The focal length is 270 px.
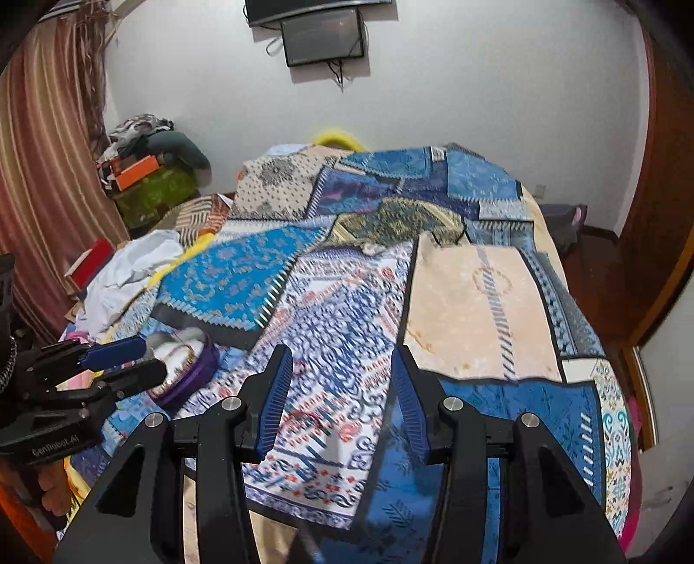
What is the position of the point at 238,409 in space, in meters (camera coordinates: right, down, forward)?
(-0.031, 0.038, 0.073)

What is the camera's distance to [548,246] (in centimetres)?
43.2

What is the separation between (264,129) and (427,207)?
129.6 cm

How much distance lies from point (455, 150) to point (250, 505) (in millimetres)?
865

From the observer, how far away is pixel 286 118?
1270 millimetres

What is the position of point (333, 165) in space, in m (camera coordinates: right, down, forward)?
(-0.012, -0.326, 0.668)

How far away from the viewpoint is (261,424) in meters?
0.072

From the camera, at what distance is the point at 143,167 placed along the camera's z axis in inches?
44.07

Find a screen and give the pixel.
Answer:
(323, 37)

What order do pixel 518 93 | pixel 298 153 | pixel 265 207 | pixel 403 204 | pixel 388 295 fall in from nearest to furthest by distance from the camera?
pixel 388 295 < pixel 403 204 < pixel 265 207 < pixel 298 153 < pixel 518 93

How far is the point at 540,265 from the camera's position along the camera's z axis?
29.8 cm

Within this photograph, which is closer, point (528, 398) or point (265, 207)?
point (528, 398)

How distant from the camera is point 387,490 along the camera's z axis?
4.82 inches

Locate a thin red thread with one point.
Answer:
(299, 413)

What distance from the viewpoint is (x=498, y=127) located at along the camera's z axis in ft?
3.462

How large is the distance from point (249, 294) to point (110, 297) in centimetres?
63.9

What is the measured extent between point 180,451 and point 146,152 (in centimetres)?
174.0

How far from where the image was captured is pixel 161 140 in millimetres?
1161

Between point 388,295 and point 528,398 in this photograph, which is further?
point 388,295

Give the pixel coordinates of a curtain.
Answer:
[39, 173]
